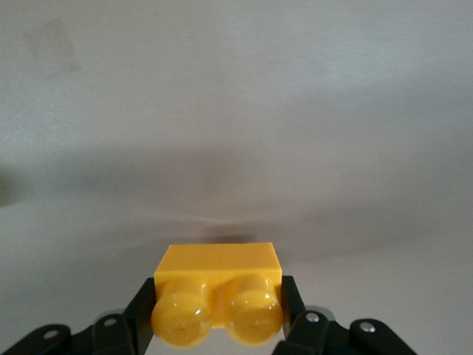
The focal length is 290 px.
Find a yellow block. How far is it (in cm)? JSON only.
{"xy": [211, 285], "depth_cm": 13.7}
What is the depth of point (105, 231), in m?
0.20
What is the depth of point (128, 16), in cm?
16.8
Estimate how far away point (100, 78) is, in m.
0.17
